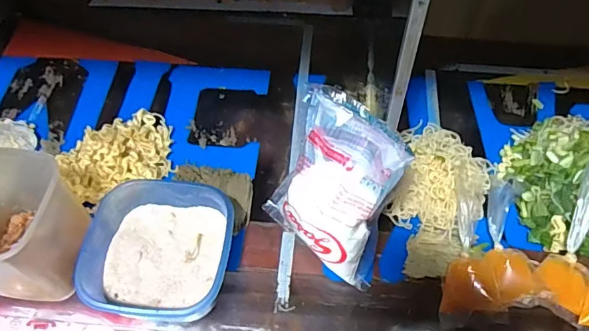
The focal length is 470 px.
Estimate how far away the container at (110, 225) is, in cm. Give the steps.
Edge pixels: (79, 251), (229, 251)
True span ≈ 13.5 cm
Span in the image = 229 − 79 = 150 px
Distance = focal length × true span ÷ span in the image = 470 × 13.5 ÷ 150 = 42.3 cm
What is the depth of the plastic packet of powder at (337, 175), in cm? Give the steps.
Edge pixels: (312, 84), (364, 290)
True span ≈ 18.0 cm
Span in the image = √((364 − 312)² + (290 − 84)²) = 212 px
Distance = focal length × true span ÷ span in the image = 470 × 18.0 ÷ 212 = 39.9 cm
